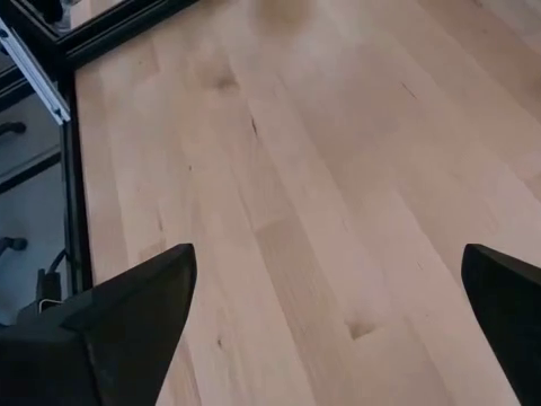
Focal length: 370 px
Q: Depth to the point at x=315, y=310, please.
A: Somewhere near 31.4 centimeters.
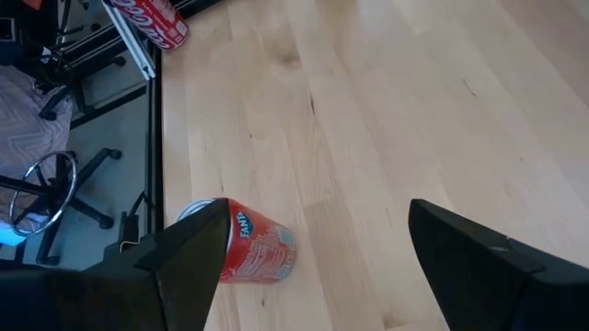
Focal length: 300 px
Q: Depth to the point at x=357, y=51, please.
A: Somewhere near 38.2 centimeters.
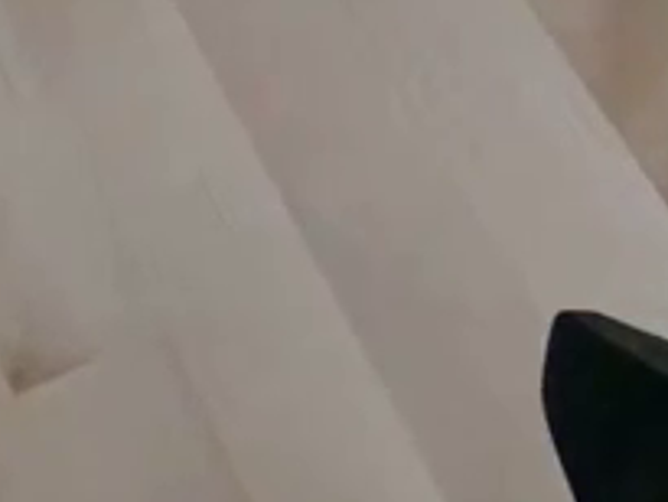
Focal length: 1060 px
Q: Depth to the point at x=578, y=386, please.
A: Somewhere near 11.5 centimeters.
